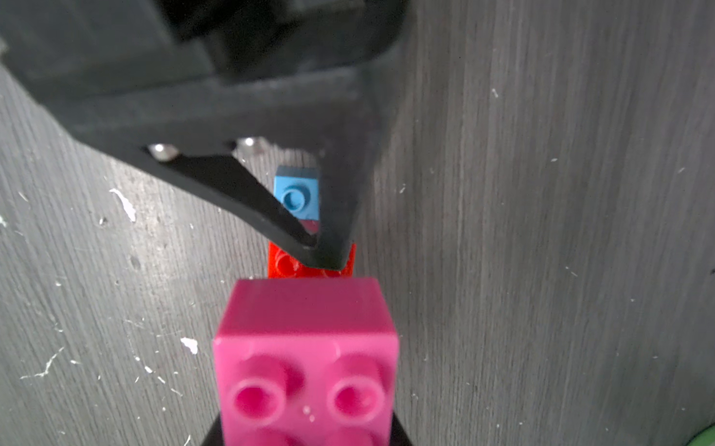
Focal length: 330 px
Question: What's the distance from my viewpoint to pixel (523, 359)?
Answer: Approximately 19.4 centimetres.

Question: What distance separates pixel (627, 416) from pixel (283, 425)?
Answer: Approximately 24.8 centimetres.

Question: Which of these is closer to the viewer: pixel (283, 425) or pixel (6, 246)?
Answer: Pixel (283, 425).

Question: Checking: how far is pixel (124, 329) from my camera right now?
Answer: Approximately 15.5 centimetres.

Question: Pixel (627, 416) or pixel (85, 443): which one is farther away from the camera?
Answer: Pixel (627, 416).

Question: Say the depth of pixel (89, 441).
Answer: Approximately 17.5 centimetres.

